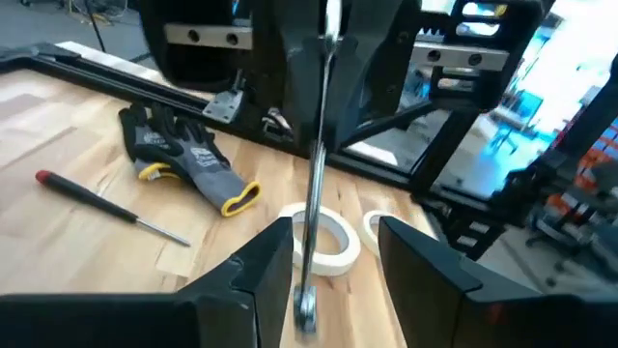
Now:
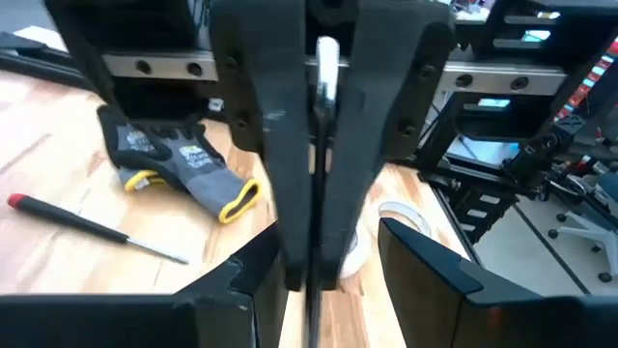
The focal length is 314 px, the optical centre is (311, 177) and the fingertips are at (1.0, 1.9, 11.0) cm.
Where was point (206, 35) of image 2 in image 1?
[240, 20]
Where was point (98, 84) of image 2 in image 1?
[154, 50]
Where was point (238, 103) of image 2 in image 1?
[265, 64]
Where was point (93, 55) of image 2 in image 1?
[156, 24]
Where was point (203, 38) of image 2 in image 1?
[237, 22]
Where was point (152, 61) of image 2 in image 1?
[201, 30]
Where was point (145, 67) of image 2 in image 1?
[194, 36]
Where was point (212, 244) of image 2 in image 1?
[213, 232]
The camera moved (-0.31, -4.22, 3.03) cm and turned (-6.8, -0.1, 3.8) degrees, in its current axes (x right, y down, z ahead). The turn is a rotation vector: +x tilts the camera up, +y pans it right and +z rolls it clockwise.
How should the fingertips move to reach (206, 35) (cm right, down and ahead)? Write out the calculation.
Same point in image 1: (240, 20)
Lens distortion: small
Corrected for the turn = (240, 20) rotated by (6.8, 0.1, -3.8) degrees = (223, -24)
Shift in y = -24 - 35 = -59 px
Pixels from centre = -24 - 177 = -201 px
Depth = (focal length · move down - pixels from centre · move ahead) / shift = (314 · (-4.22) - (-201) · 3.03) / (-59) = (-1325.08 - (-609.03)) / (-59) = -716.05 / (-59) = 12.1 cm
Right of the camera = (x - centre x) · depth / focal length = (206 - 311) · 12.1 / 314 = -4.0 cm
Down from the camera = (y - centre y) · depth / focal length = (35 - 177) · 12.1 / 314 = -5.5 cm
Offset = (right, down, depth) - fingertips = (-4.0, -5.5, 12.1) - (1.0, 1.9, 11.0) = (-5.0, -7.4, 1.1) cm
Between the fingers? no
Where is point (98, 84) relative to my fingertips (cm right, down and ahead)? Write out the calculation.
Same point in image 1: (154, 50)
Lens distortion: small
Corrected for the turn = (154, 50) rotated by (6.8, 0.1, -3.8) degrees = (136, 16)
Shift in y = 16 - 84 = -68 px
Pixels from centre = 16 - 177 = -161 px
Depth = (focal length · move down - pixels from centre · move ahead) / shift = (314 · (-4.22) - (-161) · 3.03) / (-68) = (-1325.08 - (-487.83)) / (-68) = -837.25 / (-68) = 12.3 cm
Right of the camera = (x - centre x) · depth / focal length = (98 - 311) · 12.3 / 314 = -8.3 cm
Down from the camera = (y - centre y) · depth / focal length = (84 - 177) · 12.3 / 314 = -3.6 cm
Offset = (right, down, depth) - fingertips = (-8.3, -3.6, 12.3) - (1.0, 1.9, 11.0) = (-9.3, -5.5, 1.3) cm
Between the fingers? no
